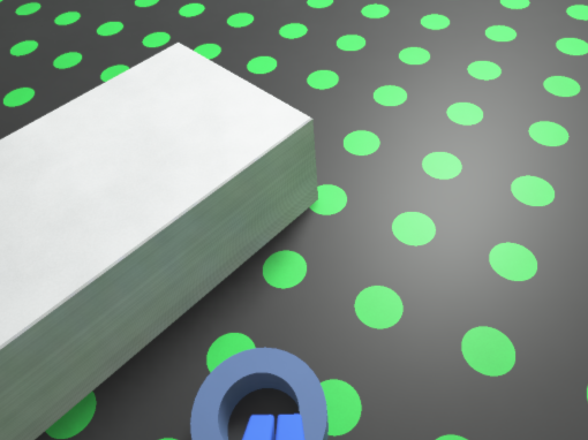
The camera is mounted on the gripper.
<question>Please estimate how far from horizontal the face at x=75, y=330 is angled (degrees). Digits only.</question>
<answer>90</answer>
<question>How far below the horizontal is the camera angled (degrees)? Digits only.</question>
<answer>51</answer>
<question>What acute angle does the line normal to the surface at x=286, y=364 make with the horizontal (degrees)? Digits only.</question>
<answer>90</answer>
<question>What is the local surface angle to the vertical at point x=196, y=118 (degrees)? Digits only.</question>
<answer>90</answer>
